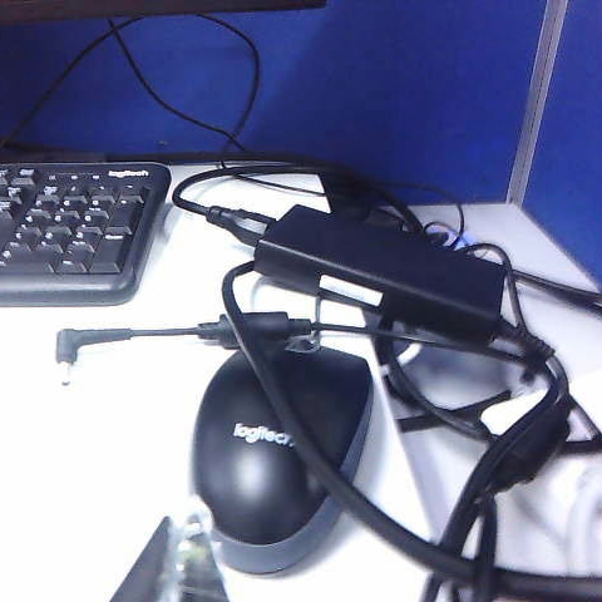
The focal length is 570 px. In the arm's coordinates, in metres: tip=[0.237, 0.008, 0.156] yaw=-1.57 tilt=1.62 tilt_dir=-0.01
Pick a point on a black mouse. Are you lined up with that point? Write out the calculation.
Black mouse: at (280, 439)
Going straight down, the gripper lands: below the image
Gap right in the image ≈ 0.019 m
Gap up in the image ≈ 0.072 m
Image right, in the arm's axes = (cos(yaw), sin(yaw)) = (cos(-1.57), sin(-1.57)) = (0.001, -1.000)
Image up, in the arm's axes = (-sin(yaw), cos(yaw)) = (1.000, 0.001)
Move = gap right * image right + gap up * image up = 0.019 * (0.001, -1.000) + 0.072 * (1.000, 0.001) = (0.072, -0.019) m
Goal = tip + move = (0.237, 0.008) + (0.072, -0.019) = (0.309, -0.011) m
Distance to move = sqrt(0.072^2 + (-0.019)^2) = 0.074 m
Lined up (within 0.02 m)? 0.074 >= 0.02, so no
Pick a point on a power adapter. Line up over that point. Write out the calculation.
Power adapter: at (380, 270)
Going straight down, the gripper lands: below the image
Gap right in the image ≈ 0.079 m
Gap up in the image ≈ 0.208 m
Image right, in the arm's axes = (cos(yaw), sin(yaw)) = (cos(-1.57), sin(-1.57)) = (0.001, -1.000)
Image up, in the arm's axes = (-sin(yaw), cos(yaw)) = (1.000, 0.001)
Move = gap right * image right + gap up * image up = 0.079 * (0.001, -1.000) + 0.208 * (1.000, 0.001) = (0.208, -0.079) m
Goal = tip + move = (0.237, 0.008) + (0.208, -0.079) = (0.445, -0.071) m
Distance to move = sqrt(0.208^2 + (-0.079)^2) = 0.222 m
Lined up already (within 0.02 m)? 0.222 >= 0.02, so no
